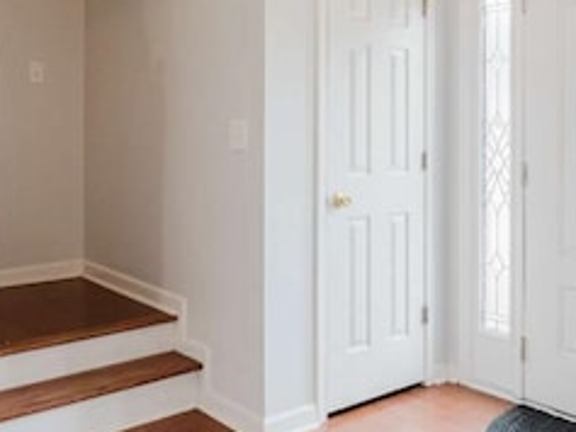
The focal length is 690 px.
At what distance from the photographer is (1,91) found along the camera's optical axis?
4103mm

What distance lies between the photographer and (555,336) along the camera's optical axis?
305 cm

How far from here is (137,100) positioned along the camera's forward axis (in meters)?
3.71

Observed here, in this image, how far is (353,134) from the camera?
3044 mm

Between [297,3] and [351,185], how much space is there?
2.75 ft

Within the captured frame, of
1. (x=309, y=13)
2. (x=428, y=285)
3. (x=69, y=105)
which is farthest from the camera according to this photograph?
(x=69, y=105)

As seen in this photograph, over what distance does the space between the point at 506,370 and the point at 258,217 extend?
55.6 inches

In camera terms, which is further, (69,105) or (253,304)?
(69,105)

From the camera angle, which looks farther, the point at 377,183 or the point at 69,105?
the point at 69,105

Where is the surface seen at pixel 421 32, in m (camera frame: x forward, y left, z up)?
(3.22, -0.66, 0.90)

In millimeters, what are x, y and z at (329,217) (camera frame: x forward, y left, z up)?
(3013, -188, 10)

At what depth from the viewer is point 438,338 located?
11.5 feet

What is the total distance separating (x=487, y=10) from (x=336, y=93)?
885 mm

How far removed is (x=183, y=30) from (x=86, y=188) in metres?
1.53

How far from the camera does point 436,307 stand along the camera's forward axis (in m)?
3.47

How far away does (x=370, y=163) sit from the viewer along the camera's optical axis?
3121 millimetres

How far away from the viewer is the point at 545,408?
3.13m

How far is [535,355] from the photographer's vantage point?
10.3 feet

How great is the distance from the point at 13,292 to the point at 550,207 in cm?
294

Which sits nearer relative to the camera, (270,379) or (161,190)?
(270,379)

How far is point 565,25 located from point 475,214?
993 mm

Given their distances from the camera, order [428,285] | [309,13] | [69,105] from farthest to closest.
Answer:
[69,105], [428,285], [309,13]

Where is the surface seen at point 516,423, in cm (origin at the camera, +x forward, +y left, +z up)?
(304, -99, -87)
